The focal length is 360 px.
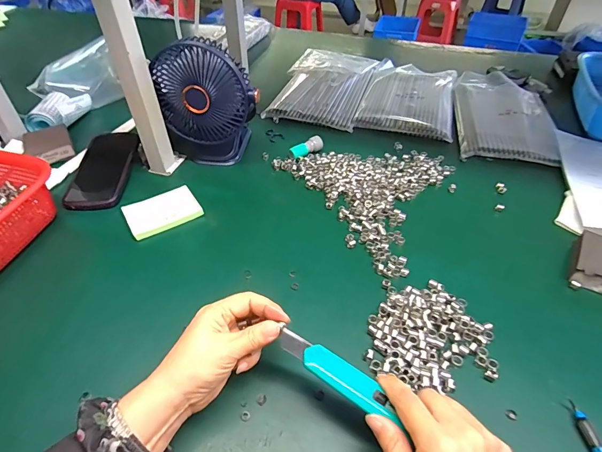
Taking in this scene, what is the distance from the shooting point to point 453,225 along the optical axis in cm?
52.2

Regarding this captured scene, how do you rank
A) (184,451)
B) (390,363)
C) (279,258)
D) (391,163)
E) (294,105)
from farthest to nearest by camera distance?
(294,105), (391,163), (279,258), (390,363), (184,451)

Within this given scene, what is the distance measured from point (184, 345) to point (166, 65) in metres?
0.407

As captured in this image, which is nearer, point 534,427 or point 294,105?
point 534,427

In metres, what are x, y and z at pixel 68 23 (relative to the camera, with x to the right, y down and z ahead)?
(-0.984, -0.853, 1.540)

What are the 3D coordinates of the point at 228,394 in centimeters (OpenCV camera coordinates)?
(-6.7, 15.7, 33.9)

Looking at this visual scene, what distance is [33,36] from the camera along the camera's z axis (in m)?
1.486

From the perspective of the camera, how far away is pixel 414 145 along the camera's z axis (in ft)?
2.163

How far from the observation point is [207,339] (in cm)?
29.7

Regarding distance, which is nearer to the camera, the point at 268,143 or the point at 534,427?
the point at 534,427

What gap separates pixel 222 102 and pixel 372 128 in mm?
299

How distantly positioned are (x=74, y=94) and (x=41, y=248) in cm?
42.8

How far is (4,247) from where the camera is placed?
0.440 m

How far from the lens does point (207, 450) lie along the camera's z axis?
30.8cm

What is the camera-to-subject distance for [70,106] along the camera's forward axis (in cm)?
70.6

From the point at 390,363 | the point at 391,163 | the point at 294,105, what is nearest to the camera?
the point at 390,363

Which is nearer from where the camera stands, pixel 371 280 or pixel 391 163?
pixel 371 280

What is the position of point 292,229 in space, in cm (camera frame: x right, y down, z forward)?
(-1.1, 0.5, 50.4)

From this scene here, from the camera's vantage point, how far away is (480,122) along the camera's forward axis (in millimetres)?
704

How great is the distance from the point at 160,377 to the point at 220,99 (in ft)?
1.388

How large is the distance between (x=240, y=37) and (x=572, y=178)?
660 millimetres

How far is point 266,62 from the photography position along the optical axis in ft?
3.715

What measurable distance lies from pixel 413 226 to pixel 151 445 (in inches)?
15.61
